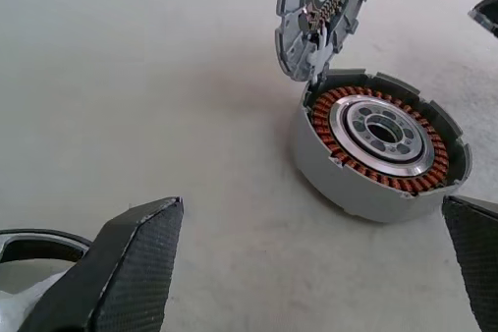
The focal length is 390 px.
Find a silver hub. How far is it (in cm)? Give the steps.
Pixel: (373, 130)
Edges: (332, 109), (432, 163)
Span in the image = √((432 − 332)² + (163 − 109)²) = 114 px
Physical span ≈ 6.0 cm
Depth = focal length × physical span / span in the image = 390 × 6.0 / 114 = 20.5 cm
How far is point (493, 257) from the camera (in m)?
0.080
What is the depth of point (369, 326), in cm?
16.1
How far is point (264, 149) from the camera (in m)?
0.212
